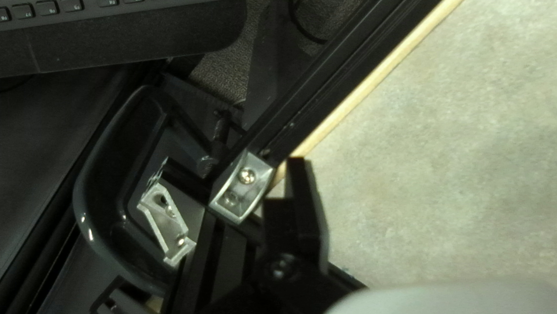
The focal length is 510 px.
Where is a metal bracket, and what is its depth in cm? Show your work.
Pixel: (243, 181)
Endpoints: (221, 215), (261, 159)
Size in pixels = √((261 − 221)² + (215 − 159)²) = 69 px
Actual size ≈ 3.5 cm
Distance = focal length × actual size ÷ size in pixels = 510 × 3.5 ÷ 69 = 25.9 cm
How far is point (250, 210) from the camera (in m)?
0.262
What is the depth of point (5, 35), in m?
0.418
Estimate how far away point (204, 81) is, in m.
1.203
